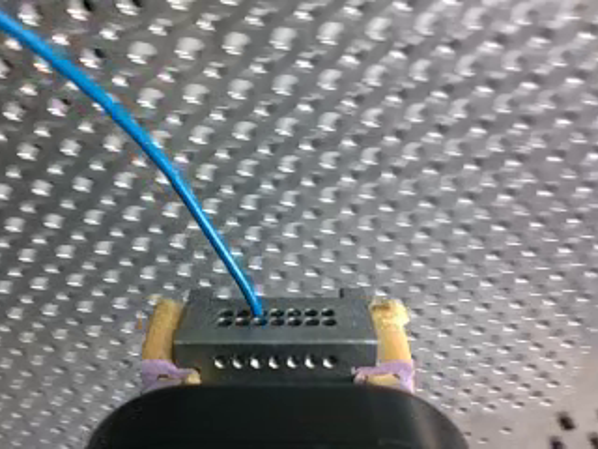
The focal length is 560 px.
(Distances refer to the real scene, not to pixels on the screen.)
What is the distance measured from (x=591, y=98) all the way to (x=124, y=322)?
268 millimetres

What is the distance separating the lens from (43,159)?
0.258 m

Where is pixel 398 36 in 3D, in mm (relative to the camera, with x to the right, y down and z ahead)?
(41, -78, 238)

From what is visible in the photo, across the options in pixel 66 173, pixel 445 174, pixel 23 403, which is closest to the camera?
pixel 66 173

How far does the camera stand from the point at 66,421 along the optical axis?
37.4cm

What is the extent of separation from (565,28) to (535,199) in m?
0.088

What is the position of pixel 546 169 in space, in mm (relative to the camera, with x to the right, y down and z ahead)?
(120, -27, 282)

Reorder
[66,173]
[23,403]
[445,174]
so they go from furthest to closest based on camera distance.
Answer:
[23,403] > [445,174] > [66,173]

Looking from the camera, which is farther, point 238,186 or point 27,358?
point 27,358

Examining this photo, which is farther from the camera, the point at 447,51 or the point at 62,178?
the point at 62,178

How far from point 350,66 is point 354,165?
0.051 metres

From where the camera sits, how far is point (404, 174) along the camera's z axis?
283mm

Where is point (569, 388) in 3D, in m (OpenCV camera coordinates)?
(0.184, 0.112, 0.393)

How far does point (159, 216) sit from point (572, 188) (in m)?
0.207

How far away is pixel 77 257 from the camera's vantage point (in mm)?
295

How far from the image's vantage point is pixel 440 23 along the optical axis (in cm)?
23.6

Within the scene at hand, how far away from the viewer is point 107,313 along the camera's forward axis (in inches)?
12.69

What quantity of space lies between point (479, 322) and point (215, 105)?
0.689 ft

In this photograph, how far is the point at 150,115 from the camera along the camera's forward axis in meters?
0.249

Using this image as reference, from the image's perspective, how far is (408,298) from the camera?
33.4 cm

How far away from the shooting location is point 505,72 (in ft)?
0.820

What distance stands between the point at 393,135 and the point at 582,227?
121 millimetres
